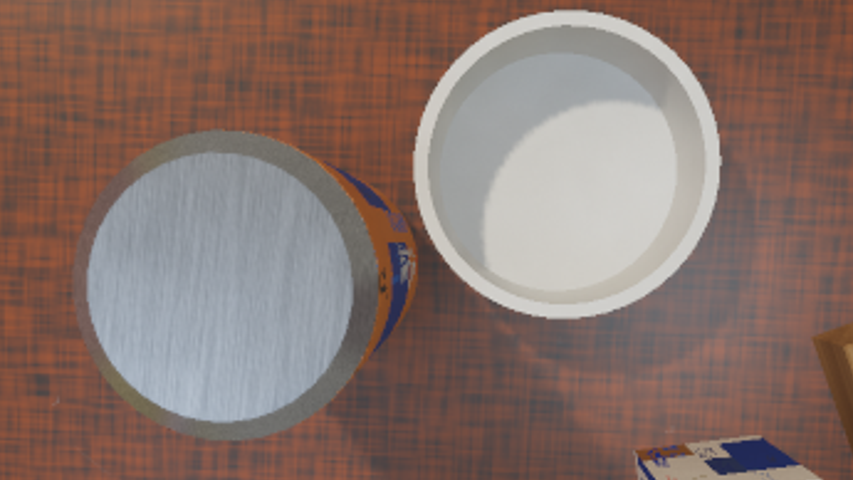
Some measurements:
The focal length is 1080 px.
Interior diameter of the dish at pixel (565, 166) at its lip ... 2.8 inches
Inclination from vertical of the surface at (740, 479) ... 2 degrees
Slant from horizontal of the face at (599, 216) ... 0 degrees
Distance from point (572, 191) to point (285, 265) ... 5.7 inches
